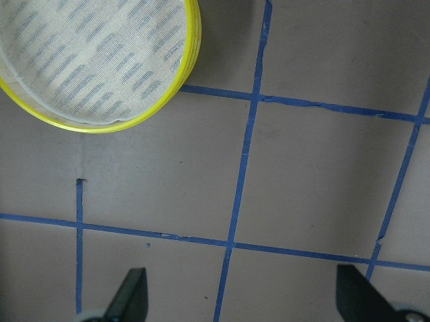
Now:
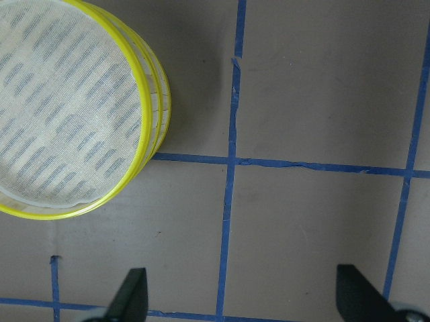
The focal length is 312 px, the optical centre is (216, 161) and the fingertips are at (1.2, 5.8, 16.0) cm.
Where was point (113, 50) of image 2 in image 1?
out of view
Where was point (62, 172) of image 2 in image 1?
[100, 91]
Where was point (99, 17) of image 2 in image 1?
out of view
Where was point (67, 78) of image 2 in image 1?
out of view
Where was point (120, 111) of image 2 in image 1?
[161, 32]
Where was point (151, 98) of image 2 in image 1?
[194, 21]
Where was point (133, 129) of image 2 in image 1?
[171, 52]
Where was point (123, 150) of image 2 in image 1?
[161, 73]
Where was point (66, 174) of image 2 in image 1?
[104, 93]
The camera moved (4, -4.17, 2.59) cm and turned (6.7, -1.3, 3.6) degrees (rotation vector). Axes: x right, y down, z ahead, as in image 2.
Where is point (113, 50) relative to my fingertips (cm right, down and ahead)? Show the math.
Same point in image 1: out of view, so can't triangulate
Depth by eye: about 30.9 cm
Right of the camera = (x - centre x) * depth / focal length = (113 - 216) * 30.9 / 312 = -10.2 cm
Down from the camera = (y - centre y) * depth / focal length = (50 - 161) * 30.9 / 312 = -11.0 cm
Offset = (right, down, depth) - fingertips = (-10.2, -11.0, 30.9) - (1.2, 5.8, 16.0) = (-11.4, -16.8, 14.9) cm
Between the fingers? no
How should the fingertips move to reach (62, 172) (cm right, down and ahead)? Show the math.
Same point in image 1: (100, 91)
Lens distortion: small
Corrected for the turn = (100, 91) rotated by (-6.7, 1.3, -3.6) degrees = (107, 136)
Parallax in x = 107 - 62 = 45 px
Pixels from centre = 107 - 216 = -109 px
Depth = (focal length * move right - pixels from centre * move ahead) / parallax = (312 * 4 - (-109) * 2.59) / 45 = (1248 - (-282.31)) / 45 = 1530.31 / 45 = 34.0 cm
Right of the camera = (x - centre x) * depth / focal length = (62 - 216) * 34.0 / 312 = -16.8 cm
Down from the camera = (y - centre y) * depth / focal length = (172 - 161) * 34.0 / 312 = 1.2 cm
Offset = (right, down, depth) - fingertips = (-16.8, 1.2, 34.0) - (1.2, 5.8, 16.0) = (-18.0, -4.6, 18.0) cm
Between the fingers? no
